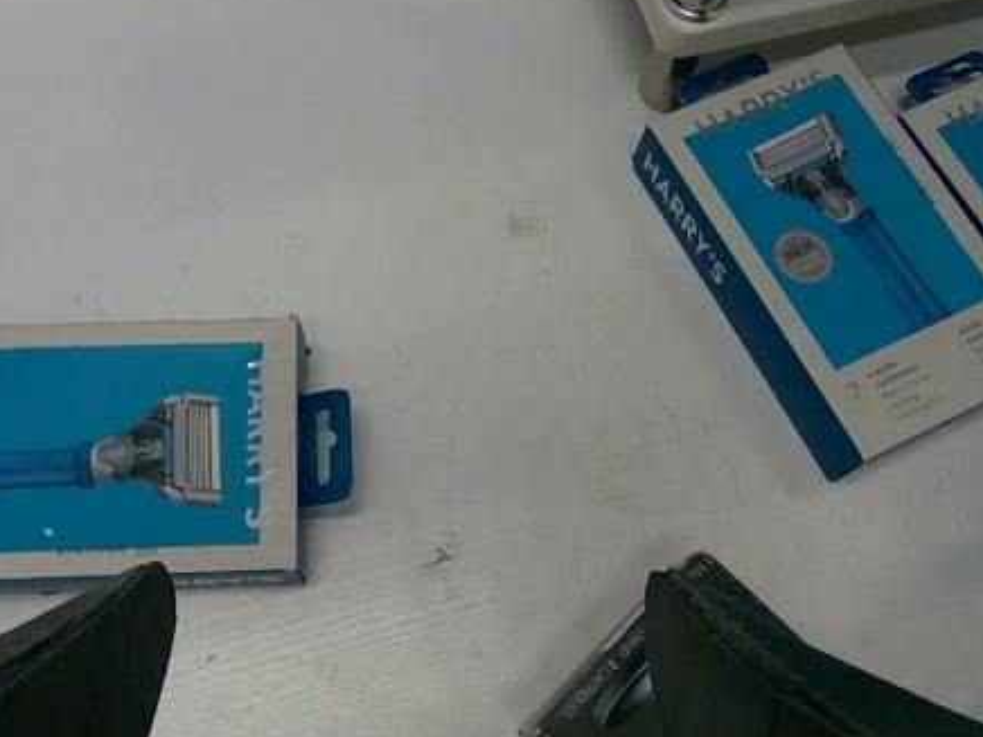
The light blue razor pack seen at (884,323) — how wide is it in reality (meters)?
I'd put it at 0.117 meters.
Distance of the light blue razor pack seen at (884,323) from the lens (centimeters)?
39.3 centimeters or so.
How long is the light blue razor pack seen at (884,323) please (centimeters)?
Best guess, 18.8 centimeters.
